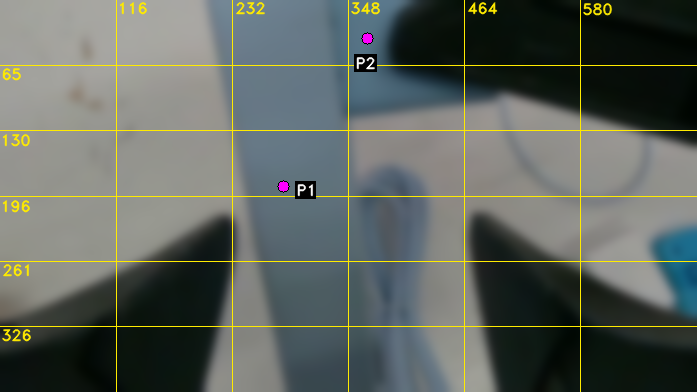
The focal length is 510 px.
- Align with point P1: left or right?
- left
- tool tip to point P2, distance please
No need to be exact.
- 5 centimeters
